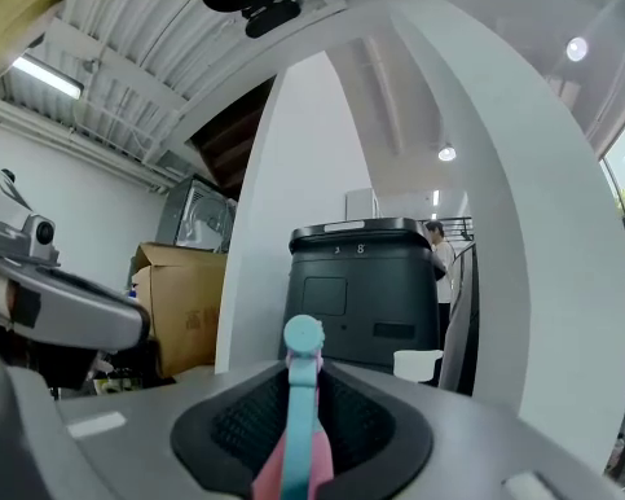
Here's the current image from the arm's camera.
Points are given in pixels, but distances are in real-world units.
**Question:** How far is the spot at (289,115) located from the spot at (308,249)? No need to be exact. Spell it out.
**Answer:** Nine hundred fifteen millimetres

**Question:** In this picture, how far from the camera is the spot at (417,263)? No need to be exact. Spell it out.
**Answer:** Five hundred forty-six millimetres

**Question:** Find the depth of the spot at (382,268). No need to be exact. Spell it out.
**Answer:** Five hundred sixty-four millimetres

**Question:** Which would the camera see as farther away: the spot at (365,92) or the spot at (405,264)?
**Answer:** The spot at (365,92)

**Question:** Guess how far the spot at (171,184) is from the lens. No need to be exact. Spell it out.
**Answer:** Two thousand four hundred fifty-nine millimetres

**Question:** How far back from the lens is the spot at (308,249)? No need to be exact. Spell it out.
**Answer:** Six hundred ninety-nine millimetres

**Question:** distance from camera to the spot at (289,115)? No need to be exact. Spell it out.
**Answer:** One thousand eighty-four millimetres

